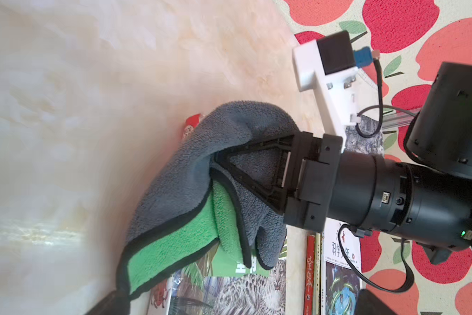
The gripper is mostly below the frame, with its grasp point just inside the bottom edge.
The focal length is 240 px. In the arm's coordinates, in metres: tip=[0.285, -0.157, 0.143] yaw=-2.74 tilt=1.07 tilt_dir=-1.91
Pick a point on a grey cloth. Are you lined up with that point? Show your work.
Grey cloth: at (239, 122)
Going straight down, the gripper lands at: (128, 272)
Error right in the picture ~ 0.055 m
Error up in the picture ~ 0.103 m
Picture right, in the arm's axes = (cos(yaw), sin(yaw)) = (cos(-2.74), sin(-2.74)) = (-0.920, -0.391)
Picture up, in the arm's axes = (-sin(yaw), cos(yaw)) = (0.391, -0.920)
Move = error right * picture right + error up * picture up = 0.055 * (-0.920, -0.391) + 0.103 * (0.391, -0.920) = (-0.010, -0.116) m
Target = tip + move = (0.285, -0.157) + (-0.010, -0.116) = (0.275, -0.273) m
Length of the move = sqrt((-0.010)**2 + (-0.116)**2) = 0.116 m
Lined up (within 0.02 m)? 0.116 >= 0.02, so no
